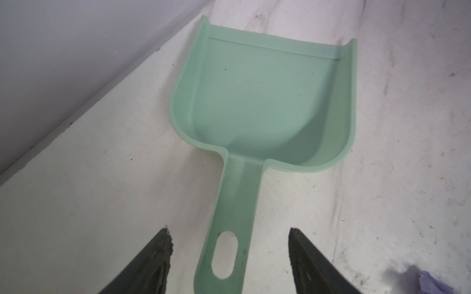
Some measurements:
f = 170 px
Operator: left or right to line up w/ the dustpan near (262,101)? Tell me briefly.
Robot: Right, I think.
Operator: What's the approach-axis offset to the dustpan near (262,101) from the fingertips? [millimeters] Tell me briefly.
Robot: Close to 92 mm.
Operator: in gripper frame, up/down to the dustpan near (262,101)? [millimeters] Tell me briefly.
Robot: Roughly 52 mm up.
